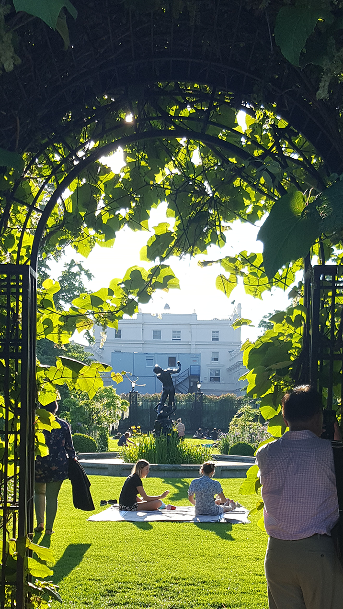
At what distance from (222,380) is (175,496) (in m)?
49.5

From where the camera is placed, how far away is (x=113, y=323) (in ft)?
18.9

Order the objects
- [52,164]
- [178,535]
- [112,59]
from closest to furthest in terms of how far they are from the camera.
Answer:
[112,59], [52,164], [178,535]

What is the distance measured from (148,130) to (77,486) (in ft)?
18.9

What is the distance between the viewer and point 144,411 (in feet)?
100.0

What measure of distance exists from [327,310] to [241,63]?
1372 millimetres

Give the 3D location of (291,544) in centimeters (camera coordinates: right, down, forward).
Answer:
(56, 112, 359)

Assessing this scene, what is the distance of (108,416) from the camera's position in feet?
74.4

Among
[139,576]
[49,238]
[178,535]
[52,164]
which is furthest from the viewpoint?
[178,535]

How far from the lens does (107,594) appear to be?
6.76 m

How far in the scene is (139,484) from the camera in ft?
37.3

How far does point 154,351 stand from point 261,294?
189 feet

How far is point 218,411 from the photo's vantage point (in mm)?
33618

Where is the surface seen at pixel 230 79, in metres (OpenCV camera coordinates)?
(0.30, -1.13, 4.26)

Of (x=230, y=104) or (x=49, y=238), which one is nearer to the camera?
(x=230, y=104)

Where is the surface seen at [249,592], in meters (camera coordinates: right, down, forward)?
(0.70, 2.58, 6.85)

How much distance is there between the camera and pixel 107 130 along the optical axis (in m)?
4.76

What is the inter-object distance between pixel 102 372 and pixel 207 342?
60.1 meters

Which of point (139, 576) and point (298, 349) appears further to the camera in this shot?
point (139, 576)

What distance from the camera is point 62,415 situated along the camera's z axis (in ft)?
64.1

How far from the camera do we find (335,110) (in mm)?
3892

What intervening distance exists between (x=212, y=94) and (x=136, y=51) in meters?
0.45

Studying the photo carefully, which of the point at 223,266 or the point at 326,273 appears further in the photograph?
the point at 223,266
